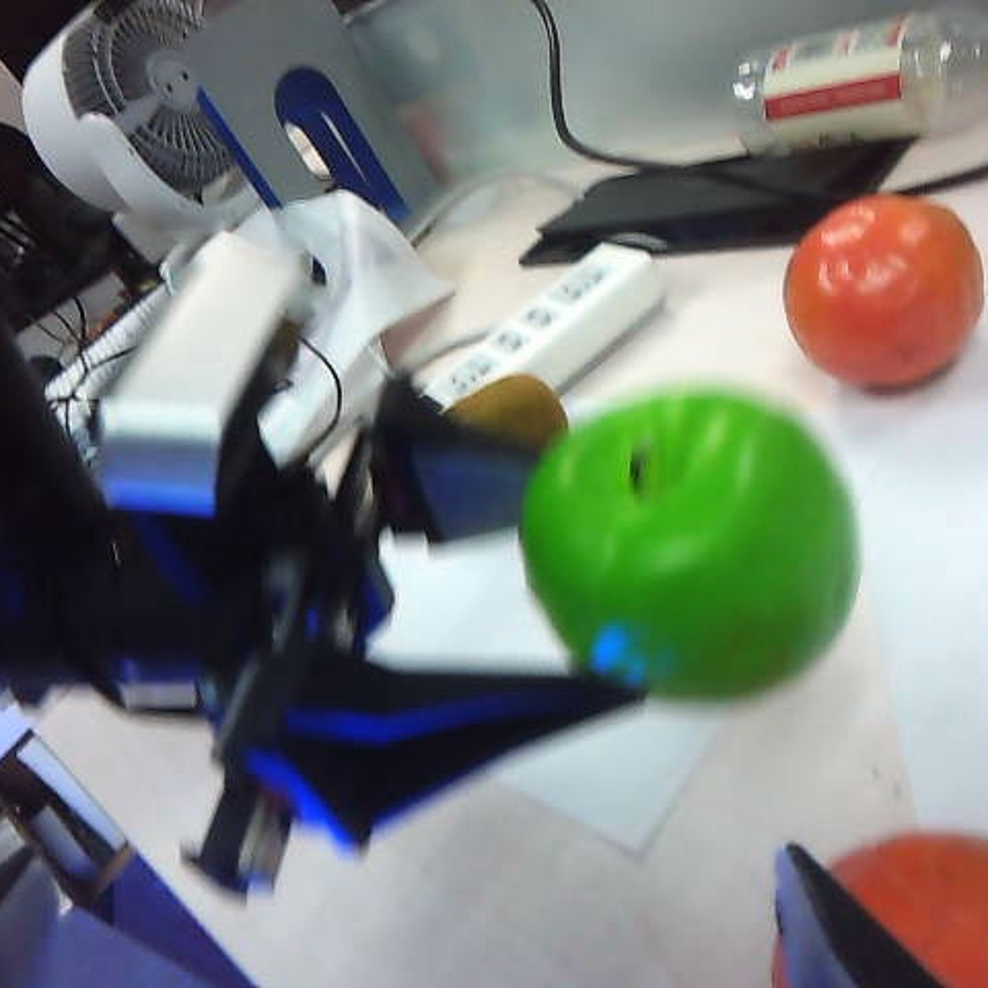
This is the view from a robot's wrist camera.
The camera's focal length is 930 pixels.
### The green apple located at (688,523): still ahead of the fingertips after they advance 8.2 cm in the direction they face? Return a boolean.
true

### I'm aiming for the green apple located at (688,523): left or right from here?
right

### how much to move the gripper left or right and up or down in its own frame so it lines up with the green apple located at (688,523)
4.7 cm right / 2.8 cm down

